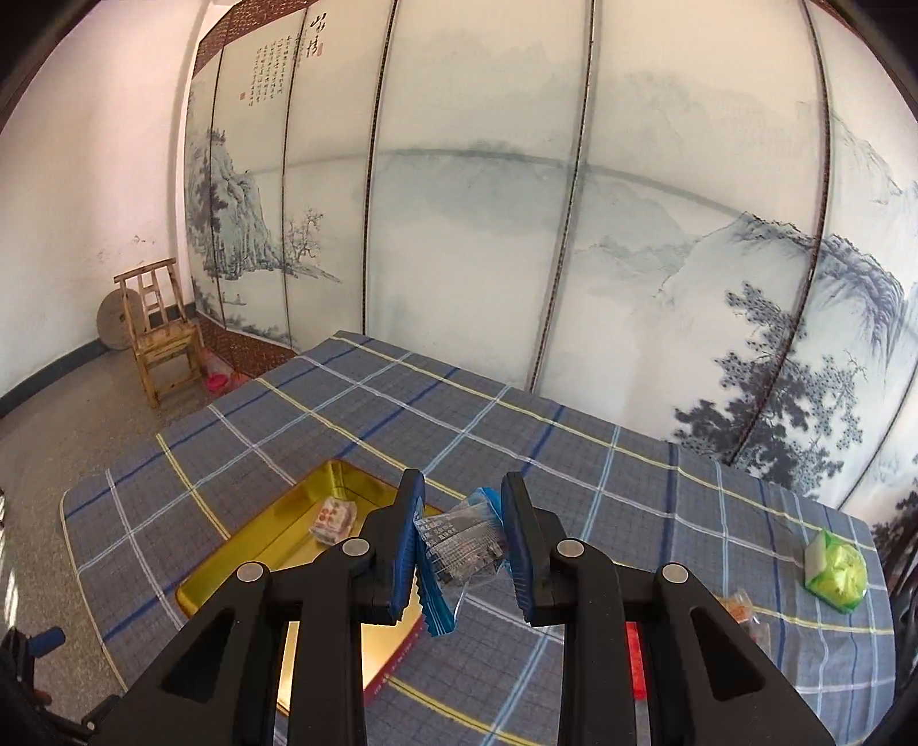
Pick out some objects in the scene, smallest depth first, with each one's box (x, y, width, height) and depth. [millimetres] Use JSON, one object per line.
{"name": "clear plastic snack packet", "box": [415, 488, 92, 148], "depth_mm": 97}
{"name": "gold metal tray", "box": [176, 460, 245, 254], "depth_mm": 311}
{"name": "small wrapped snack", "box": [310, 497, 47, 48], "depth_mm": 315}

